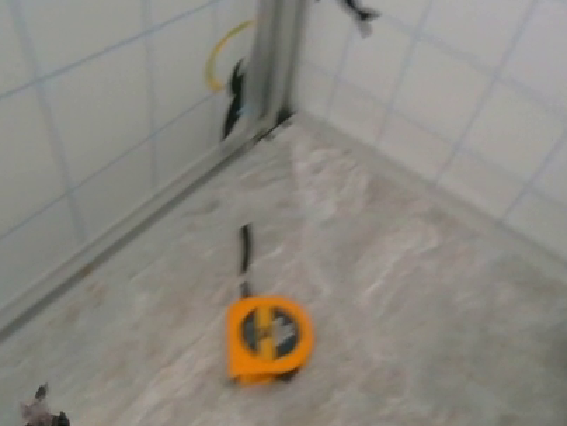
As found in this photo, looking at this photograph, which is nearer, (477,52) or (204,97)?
(477,52)

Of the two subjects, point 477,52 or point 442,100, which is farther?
point 442,100

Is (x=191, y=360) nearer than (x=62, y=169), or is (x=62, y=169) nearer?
(x=191, y=360)

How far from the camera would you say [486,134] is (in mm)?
475

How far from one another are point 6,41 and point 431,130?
34.4 centimetres

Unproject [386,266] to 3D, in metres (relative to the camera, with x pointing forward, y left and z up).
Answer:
(0.444, -0.085, -0.044)

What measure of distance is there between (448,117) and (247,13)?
199mm

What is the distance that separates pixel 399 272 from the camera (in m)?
0.442

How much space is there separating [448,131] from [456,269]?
0.130 m

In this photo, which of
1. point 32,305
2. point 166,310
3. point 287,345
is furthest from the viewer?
point 32,305

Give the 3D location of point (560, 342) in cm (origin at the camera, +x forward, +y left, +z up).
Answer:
(41.2, -21.9, -10.2)

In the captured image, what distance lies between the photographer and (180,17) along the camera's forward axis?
0.428 metres

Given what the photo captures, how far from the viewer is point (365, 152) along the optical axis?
55.1 cm

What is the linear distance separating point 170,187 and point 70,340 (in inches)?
7.60

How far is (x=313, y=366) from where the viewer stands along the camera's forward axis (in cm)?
37.7

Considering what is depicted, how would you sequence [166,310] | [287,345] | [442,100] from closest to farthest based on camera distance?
1. [287,345]
2. [166,310]
3. [442,100]

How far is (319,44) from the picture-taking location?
531mm

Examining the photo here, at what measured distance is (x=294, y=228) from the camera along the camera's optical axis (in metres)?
0.459

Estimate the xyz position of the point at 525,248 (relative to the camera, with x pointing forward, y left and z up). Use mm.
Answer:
(487, -222, -32)

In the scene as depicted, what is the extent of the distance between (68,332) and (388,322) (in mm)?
226

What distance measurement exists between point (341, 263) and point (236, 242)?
8.6 centimetres

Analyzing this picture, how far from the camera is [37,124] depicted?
0.368m

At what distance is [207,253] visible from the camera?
43.2cm
